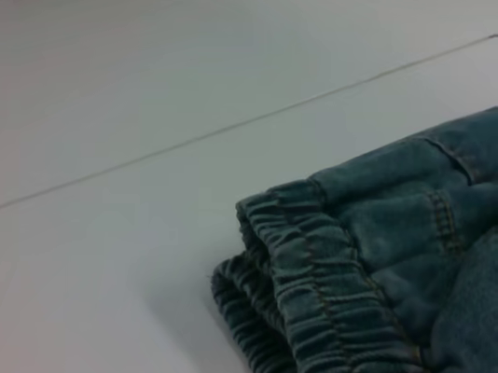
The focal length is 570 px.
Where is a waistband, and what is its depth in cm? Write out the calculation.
Position in the image: (311, 310)
Edge pixels: (284, 328), (379, 289)
Apparent size = √((379 - 284)² + (328 - 289)²) = 103 px
Real size ≈ 4.4 cm
Distance from the camera = focal length × real size / apparent size = 570 × 4.4 / 103 = 24.3 cm
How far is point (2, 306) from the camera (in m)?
0.29
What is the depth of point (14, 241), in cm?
33.3
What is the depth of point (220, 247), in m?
0.31
